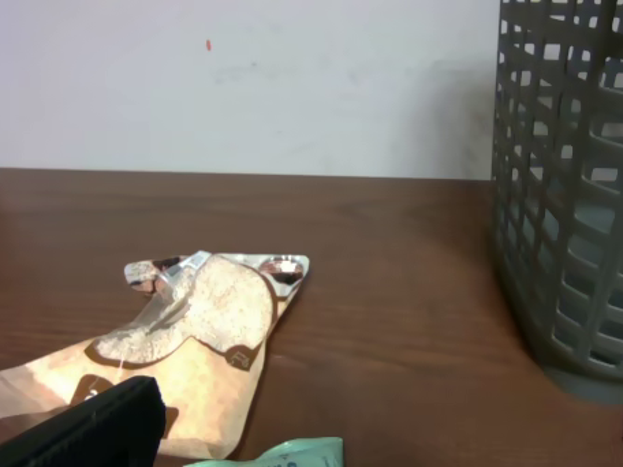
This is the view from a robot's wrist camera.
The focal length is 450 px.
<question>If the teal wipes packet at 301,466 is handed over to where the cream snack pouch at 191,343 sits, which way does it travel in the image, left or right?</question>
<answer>left</answer>
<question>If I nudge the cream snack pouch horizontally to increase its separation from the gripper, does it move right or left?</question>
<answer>left</answer>
